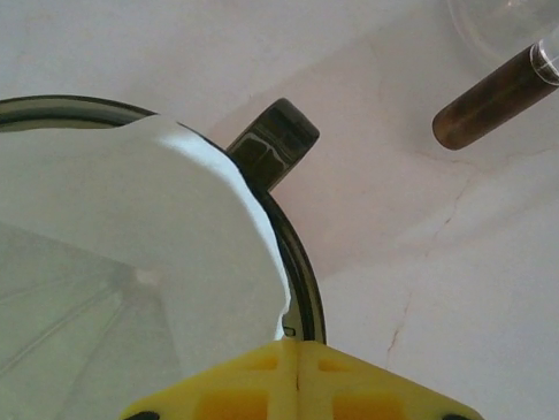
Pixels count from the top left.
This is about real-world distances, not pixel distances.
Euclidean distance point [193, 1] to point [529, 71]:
17.4 cm
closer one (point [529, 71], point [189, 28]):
Point [529, 71]
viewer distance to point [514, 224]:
25.9 cm
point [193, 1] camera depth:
24.7 cm
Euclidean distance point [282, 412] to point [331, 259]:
19.5 cm
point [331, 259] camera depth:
25.8 cm
